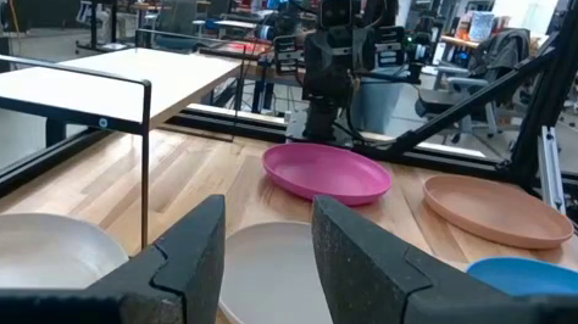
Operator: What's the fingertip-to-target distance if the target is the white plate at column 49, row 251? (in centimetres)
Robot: The white plate at column 49, row 251 is 33.7 cm away.
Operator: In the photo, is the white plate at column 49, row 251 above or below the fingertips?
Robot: In the photo, the white plate at column 49, row 251 is below the fingertips.
